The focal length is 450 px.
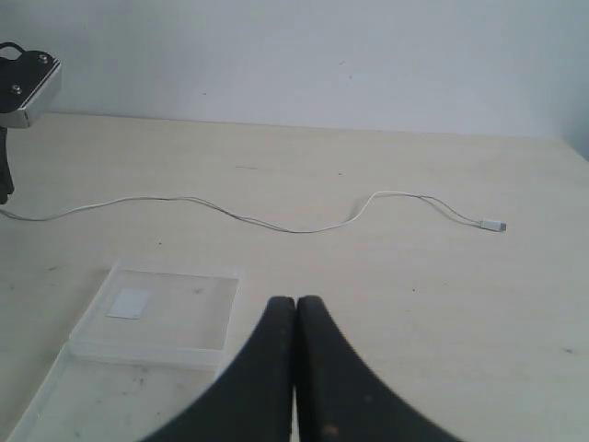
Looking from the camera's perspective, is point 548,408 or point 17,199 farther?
point 17,199

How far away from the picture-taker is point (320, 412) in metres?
0.07

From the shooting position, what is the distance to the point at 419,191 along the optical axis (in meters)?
0.55

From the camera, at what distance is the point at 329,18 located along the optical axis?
600 millimetres

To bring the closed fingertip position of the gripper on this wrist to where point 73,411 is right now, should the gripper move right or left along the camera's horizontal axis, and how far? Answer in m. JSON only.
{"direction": "left", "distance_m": 0.140}

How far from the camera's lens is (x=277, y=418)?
66mm

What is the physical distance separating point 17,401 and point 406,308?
0.29 meters

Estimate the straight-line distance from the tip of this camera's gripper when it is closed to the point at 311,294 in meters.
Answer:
0.27

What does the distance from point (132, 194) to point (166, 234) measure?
89 mm

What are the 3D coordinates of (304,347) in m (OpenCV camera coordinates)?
(0.002, 0.029, 0.092)

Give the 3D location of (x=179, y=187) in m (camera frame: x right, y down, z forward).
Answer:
(-0.132, -0.019, 0.525)

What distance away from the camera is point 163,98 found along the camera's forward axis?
67.3cm

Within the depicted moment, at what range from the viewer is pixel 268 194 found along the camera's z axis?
52.2cm

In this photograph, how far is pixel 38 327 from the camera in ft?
1.13

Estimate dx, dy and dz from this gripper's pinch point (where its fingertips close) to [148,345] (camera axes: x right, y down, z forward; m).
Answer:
(-0.107, 0.070, 0.213)

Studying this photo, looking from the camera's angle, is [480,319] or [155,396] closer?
[155,396]

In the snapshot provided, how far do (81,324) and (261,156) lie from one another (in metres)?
0.32

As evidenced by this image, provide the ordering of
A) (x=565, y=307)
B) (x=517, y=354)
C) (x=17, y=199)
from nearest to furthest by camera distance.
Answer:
1. (x=517, y=354)
2. (x=565, y=307)
3. (x=17, y=199)

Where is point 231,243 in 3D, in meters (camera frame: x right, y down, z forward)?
(-0.060, 0.039, 0.441)

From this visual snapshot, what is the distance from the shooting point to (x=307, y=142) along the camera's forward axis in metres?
0.65

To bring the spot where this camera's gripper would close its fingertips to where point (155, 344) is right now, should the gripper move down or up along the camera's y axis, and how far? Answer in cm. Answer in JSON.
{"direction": "down", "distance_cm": 7.0}

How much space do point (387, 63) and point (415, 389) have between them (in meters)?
0.45

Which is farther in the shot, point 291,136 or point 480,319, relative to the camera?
point 291,136

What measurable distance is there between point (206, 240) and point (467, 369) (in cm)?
25.3

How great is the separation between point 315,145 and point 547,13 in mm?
342

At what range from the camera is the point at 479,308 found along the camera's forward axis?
38.7 centimetres

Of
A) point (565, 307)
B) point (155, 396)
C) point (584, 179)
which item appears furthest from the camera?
point (584, 179)
